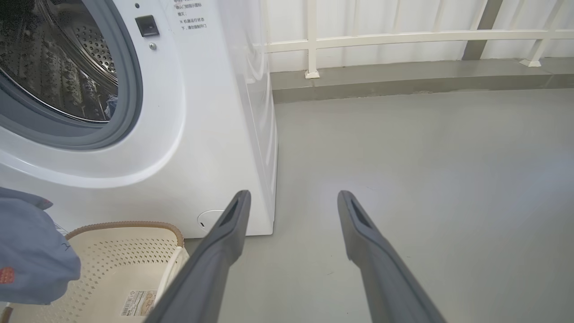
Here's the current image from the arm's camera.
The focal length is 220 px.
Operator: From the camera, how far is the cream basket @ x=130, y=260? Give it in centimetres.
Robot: about 51.4 centimetres
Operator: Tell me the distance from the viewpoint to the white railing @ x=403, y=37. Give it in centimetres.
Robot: about 96.8 centimetres
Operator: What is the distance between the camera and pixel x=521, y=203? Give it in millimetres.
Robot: about 556 millimetres
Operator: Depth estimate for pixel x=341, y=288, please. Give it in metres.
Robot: about 0.453 metres
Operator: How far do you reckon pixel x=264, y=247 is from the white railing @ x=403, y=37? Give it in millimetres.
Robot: about 1053 millimetres
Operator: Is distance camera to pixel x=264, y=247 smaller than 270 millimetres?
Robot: no
